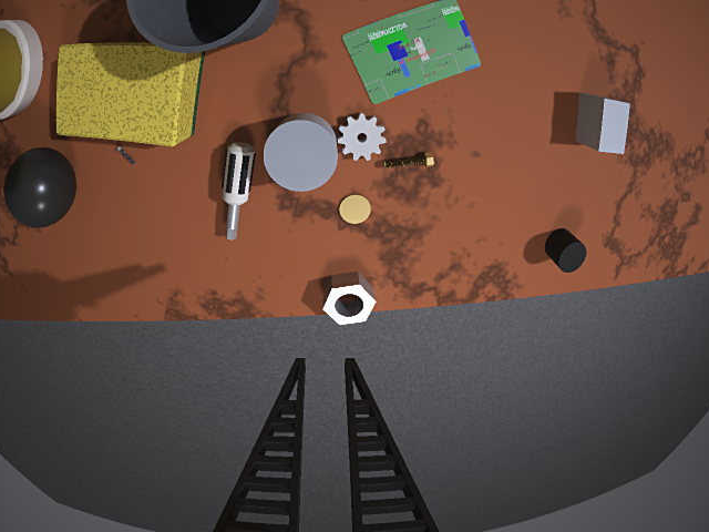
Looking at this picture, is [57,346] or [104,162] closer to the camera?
[104,162]

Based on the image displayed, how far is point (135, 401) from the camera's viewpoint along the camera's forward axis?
1.65m

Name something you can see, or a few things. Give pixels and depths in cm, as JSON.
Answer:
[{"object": "coin", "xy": [355, 208], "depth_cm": 27.0}, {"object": "screwdriver", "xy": [236, 182], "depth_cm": 23.4}, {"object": "nut", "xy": [348, 308], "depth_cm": 31.1}, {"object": "bolt", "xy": [412, 161], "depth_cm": 24.8}, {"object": "sponge", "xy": [127, 92], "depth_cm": 17.6}, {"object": "card", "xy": [412, 49], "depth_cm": 21.1}]

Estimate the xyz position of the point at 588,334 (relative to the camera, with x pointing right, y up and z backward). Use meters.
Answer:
(1.220, -0.347, -1.562)

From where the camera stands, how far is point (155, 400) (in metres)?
1.64

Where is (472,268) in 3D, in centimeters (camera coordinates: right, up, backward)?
(10.5, -0.2, -30.8)

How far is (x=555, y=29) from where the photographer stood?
0.662 feet

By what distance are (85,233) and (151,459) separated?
2.57m

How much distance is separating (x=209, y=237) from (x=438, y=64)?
0.22 m

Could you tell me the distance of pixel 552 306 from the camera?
1.44 m

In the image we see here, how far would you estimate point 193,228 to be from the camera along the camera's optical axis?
0.27 meters

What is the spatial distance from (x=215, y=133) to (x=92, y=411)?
2.41 m

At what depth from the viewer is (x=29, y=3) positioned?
0.479ft

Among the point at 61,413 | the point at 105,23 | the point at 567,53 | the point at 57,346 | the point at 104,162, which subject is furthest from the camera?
the point at 61,413

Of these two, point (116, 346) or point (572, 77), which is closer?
point (572, 77)

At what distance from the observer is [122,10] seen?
0.567 feet

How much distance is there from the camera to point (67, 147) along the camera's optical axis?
0.22 metres

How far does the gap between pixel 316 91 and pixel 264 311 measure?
0.645 feet
